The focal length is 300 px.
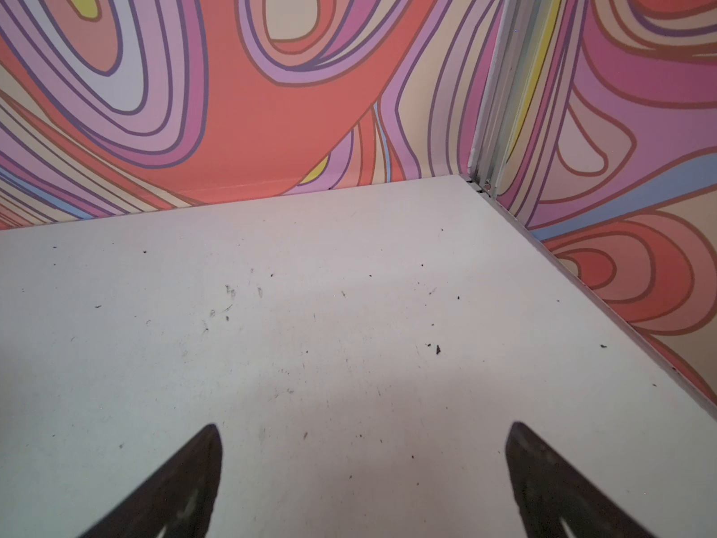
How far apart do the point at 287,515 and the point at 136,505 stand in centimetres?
11.4

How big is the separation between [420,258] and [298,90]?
0.241 metres

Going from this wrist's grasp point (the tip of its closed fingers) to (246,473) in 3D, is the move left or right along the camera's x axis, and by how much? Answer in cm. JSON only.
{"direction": "left", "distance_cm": 6.2}

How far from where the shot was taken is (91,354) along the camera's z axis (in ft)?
0.738

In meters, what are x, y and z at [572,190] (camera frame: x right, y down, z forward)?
(0.239, -0.082, 0.333)

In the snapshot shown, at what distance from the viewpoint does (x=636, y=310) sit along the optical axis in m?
0.285

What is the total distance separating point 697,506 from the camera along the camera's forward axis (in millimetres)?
154

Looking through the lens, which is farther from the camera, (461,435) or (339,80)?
(339,80)

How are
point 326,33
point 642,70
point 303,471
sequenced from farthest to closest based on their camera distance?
point 326,33 → point 642,70 → point 303,471

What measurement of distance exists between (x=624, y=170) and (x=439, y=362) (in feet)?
0.811

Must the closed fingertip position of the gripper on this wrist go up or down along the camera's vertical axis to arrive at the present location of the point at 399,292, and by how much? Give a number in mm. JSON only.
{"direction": "up", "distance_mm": 31}

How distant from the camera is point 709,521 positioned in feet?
0.489

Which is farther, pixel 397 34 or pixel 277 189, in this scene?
pixel 277 189

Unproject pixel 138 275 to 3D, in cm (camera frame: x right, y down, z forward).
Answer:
(-20.9, 0.5, 28.8)

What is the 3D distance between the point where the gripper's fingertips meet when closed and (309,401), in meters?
0.112

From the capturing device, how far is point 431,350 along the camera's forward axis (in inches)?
8.78

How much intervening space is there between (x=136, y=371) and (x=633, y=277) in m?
0.428

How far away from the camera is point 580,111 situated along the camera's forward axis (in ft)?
1.012

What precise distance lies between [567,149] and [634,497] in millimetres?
306

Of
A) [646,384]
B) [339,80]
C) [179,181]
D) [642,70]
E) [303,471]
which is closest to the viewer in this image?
[303,471]

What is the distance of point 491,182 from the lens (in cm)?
45.6

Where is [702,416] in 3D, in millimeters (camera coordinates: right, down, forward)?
(214, 86, 186)

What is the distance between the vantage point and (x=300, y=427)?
0.186 metres

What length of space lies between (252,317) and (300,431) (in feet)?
0.327

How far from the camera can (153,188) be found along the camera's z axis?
15.34 inches

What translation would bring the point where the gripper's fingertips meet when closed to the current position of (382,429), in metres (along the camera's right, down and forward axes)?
(0.015, 0.042, 0.089)

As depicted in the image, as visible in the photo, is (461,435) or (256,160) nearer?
(461,435)
